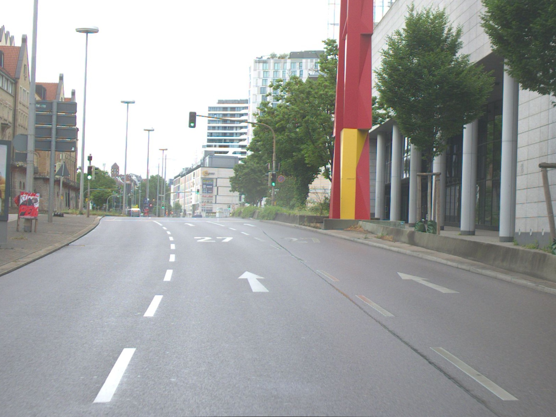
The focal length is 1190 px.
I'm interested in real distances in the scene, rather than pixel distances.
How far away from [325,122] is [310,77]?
99.2 inches

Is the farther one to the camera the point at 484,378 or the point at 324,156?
the point at 324,156

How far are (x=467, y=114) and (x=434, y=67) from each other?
2.44 m

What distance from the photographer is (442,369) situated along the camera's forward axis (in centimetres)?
1054

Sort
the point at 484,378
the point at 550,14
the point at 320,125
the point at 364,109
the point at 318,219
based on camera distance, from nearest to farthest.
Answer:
the point at 484,378 < the point at 550,14 < the point at 364,109 < the point at 318,219 < the point at 320,125

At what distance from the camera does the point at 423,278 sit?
71.7 feet

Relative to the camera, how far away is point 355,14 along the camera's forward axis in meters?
54.2

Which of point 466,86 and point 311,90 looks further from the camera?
point 311,90

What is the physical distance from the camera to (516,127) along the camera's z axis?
46.9 meters

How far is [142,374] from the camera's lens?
10161mm

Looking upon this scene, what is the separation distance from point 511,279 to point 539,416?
13.4 metres

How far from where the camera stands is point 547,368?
35.1 feet

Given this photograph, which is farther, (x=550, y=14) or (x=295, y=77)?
(x=295, y=77)

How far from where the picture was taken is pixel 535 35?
69.9 ft

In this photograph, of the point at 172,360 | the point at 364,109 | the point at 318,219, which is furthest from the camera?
the point at 318,219

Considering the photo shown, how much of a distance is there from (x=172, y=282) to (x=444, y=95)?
59.8ft

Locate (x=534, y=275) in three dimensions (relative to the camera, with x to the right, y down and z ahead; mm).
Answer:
(4660, 1203, 21612)

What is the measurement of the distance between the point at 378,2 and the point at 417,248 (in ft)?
68.0

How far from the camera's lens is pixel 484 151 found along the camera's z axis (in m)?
54.4

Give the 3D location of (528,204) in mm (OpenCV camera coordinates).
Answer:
(8901, -146, 42392)

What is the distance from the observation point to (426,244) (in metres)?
33.9

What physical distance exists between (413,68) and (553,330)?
23727 mm

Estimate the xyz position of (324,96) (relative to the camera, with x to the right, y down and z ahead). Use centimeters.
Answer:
(255, -612, 6536)
